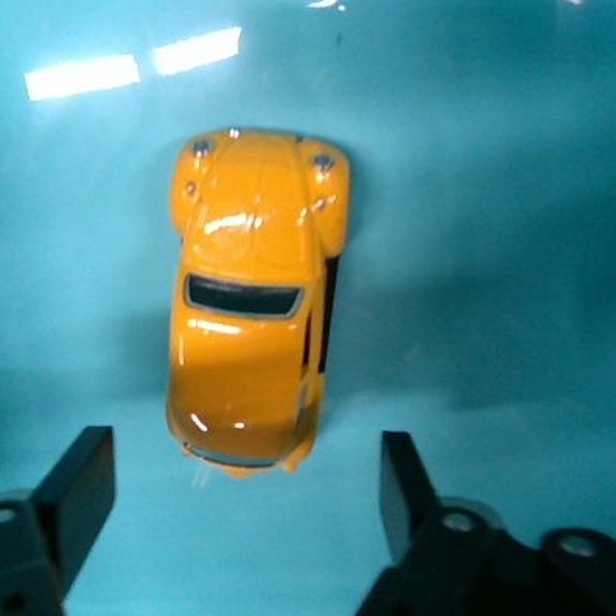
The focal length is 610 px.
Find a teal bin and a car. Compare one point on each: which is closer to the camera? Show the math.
Teal bin: at (548, 227), depth ≈ 17.2 cm
Car: at (257, 196), depth ≈ 14.9 cm
Depths: 14.9 < 17.2
Closer: car
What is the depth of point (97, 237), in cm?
18.7
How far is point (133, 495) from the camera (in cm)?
21.9
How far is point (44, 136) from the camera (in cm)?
17.8
